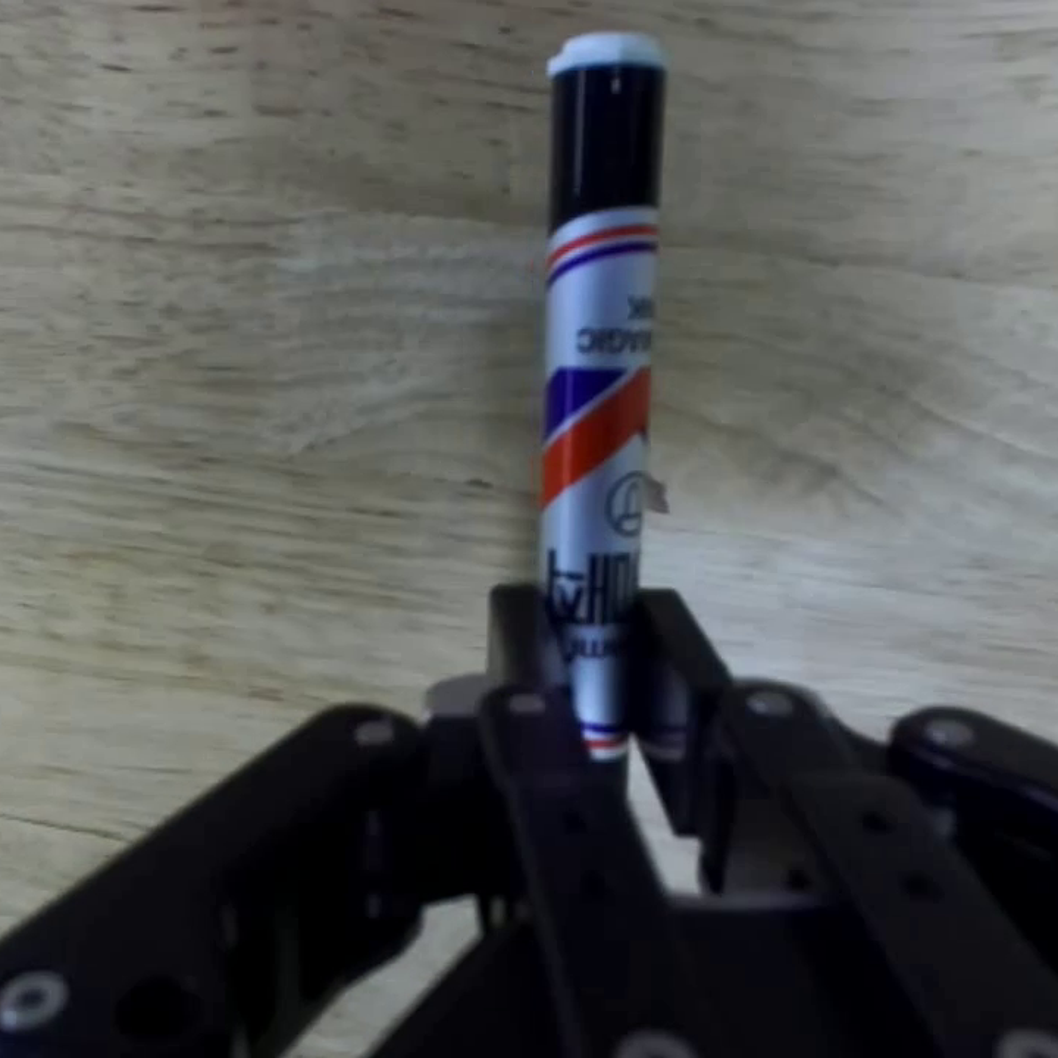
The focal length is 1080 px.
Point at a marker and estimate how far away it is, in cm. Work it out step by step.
Pixel: (610, 68)
Edges: (546, 394), (650, 396)
Span in the image = sqrt((650 - 546)^2 + (396 - 394)^2) = 104 px
Physical span ≈ 1.5 cm
Distance from the camera = focal length * physical span / span in the image = 1080 * 1.5 / 104 = 15.6 cm
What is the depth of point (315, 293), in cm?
21.2
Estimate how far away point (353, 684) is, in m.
0.239
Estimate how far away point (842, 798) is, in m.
0.102
